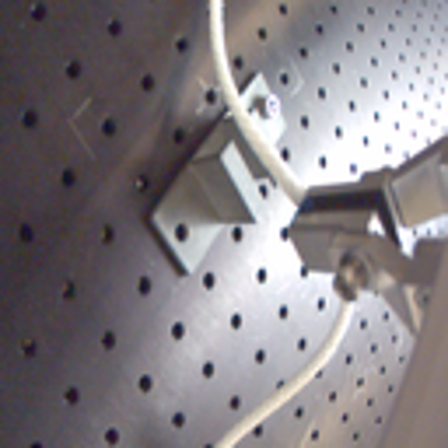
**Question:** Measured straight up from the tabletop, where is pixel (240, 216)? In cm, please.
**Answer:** 1.9 centimetres.

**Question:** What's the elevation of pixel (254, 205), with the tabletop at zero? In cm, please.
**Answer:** 2.8 centimetres.

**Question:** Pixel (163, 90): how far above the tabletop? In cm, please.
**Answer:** 0.0 centimetres.

